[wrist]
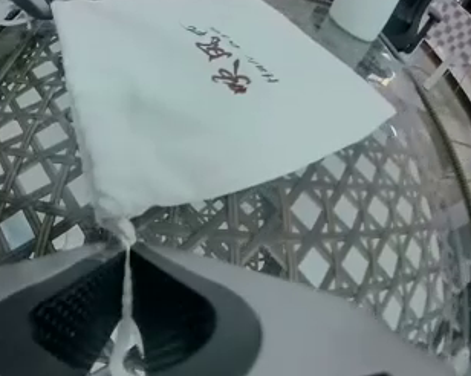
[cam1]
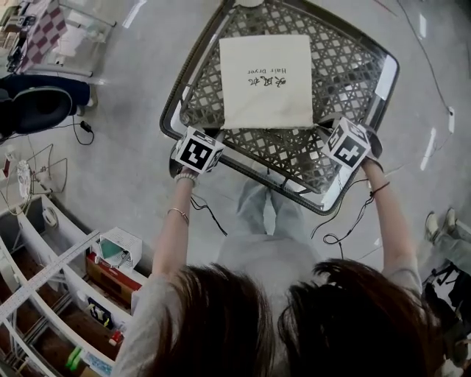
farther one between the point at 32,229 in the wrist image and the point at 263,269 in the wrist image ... The point at 263,269 in the wrist image.
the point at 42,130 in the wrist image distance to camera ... 14 cm.
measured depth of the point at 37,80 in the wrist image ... 14 cm.
